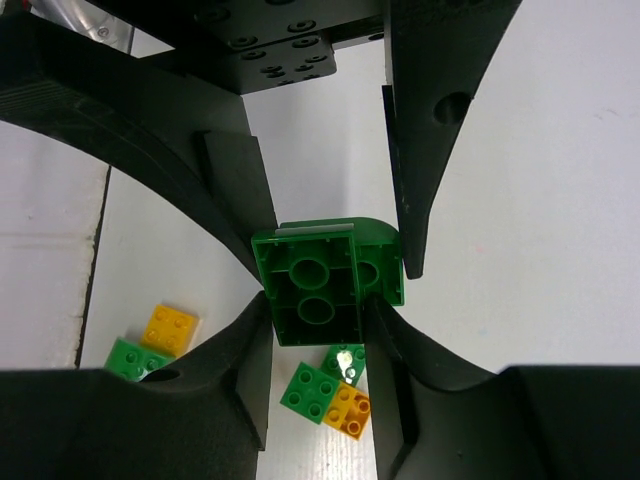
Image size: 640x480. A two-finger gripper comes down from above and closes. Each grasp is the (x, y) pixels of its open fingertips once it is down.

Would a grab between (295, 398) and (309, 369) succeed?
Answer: No

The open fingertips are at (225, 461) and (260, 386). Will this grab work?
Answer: No

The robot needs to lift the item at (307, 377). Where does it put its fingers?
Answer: [[278, 370], [342, 404]]

